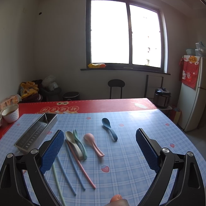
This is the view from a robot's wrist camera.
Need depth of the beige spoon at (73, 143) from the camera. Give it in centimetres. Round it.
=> Close to 33 cm.
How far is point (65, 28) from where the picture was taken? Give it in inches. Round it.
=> Maybe 42 in.
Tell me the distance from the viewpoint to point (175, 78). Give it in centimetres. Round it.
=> It's 148 cm away.
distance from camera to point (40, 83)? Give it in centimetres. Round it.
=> It's roughly 115 cm from the lens.
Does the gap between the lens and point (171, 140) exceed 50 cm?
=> nope
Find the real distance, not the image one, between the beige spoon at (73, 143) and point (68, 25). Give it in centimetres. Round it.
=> About 154 cm apart.
